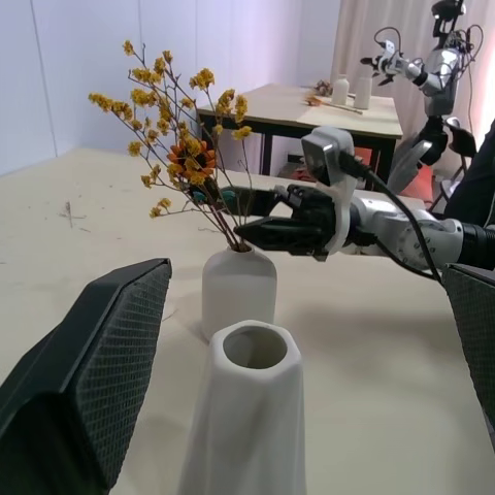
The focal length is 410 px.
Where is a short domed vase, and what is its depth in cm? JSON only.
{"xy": [240, 290], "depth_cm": 37.5}
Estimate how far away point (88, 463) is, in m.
0.064
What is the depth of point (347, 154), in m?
0.350
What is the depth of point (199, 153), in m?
0.296
